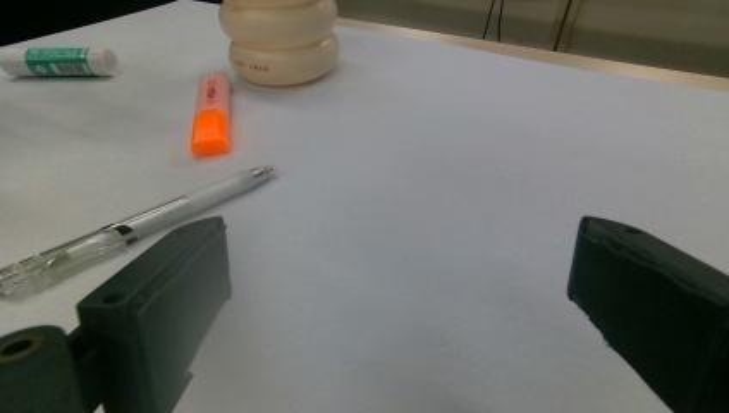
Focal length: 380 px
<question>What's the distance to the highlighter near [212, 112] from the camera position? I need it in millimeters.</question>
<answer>268 millimeters</answer>
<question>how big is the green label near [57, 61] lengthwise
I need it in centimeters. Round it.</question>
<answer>6 centimeters</answer>
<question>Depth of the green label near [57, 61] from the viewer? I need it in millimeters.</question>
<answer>344 millimeters</answer>
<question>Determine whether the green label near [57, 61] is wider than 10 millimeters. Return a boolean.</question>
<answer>true</answer>
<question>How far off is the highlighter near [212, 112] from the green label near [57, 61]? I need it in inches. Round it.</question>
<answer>8 inches</answer>
